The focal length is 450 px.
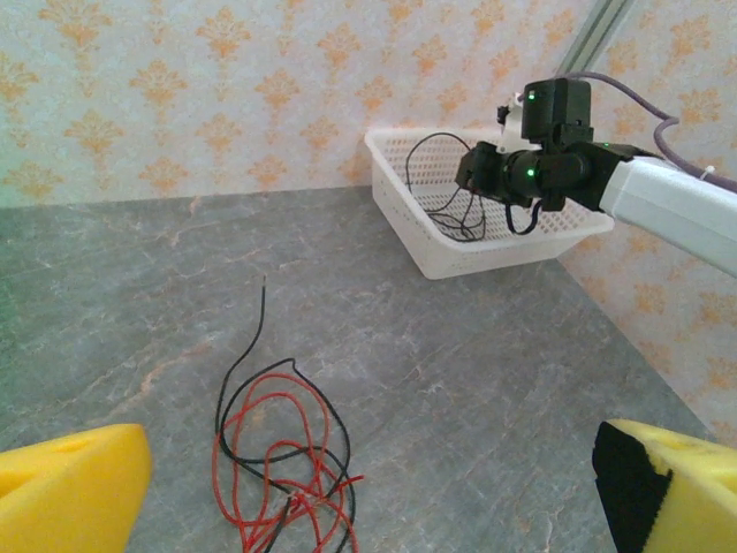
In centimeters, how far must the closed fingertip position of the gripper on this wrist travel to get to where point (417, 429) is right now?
41.6

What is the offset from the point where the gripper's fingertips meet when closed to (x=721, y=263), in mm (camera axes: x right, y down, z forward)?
(280, -46, 258)

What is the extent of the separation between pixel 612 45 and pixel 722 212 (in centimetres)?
48.4

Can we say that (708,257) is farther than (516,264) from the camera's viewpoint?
No

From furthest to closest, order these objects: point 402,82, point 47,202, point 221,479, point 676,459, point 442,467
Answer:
point 402,82 → point 47,202 → point 442,467 → point 221,479 → point 676,459

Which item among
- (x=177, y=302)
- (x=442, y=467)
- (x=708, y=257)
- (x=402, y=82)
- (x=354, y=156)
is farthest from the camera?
(x=354, y=156)

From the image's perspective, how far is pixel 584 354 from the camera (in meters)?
0.63

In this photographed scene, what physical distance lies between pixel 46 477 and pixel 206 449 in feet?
1.24

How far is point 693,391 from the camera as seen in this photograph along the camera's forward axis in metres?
0.67

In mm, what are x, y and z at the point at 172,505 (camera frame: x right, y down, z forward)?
(-160, 191, 377)

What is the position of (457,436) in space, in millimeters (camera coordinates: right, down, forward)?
(103, 173, 493)

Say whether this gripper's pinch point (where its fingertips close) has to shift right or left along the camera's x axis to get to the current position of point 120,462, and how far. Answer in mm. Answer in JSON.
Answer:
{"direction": "left", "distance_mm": 48}

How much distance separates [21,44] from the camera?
43.2cm

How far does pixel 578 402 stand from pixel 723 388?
0.800 feet

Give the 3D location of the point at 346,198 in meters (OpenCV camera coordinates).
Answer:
(-0.027, -0.126, 0.726)

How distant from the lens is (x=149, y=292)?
0.51 metres

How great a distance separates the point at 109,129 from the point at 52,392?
0.984 ft

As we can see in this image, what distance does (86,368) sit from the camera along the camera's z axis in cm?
43.4

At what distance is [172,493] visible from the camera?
38.2 cm

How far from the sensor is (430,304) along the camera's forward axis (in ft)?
2.02

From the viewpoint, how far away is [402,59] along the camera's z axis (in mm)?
621

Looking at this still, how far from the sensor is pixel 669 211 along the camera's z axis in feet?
1.25

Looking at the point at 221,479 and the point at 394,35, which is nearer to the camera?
the point at 221,479

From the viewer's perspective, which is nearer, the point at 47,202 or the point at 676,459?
the point at 676,459

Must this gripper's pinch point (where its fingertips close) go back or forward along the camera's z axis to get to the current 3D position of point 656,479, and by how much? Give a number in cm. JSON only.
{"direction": "back", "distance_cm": 2.0}

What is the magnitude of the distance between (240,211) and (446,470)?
0.43 meters

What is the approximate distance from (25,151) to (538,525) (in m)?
0.68
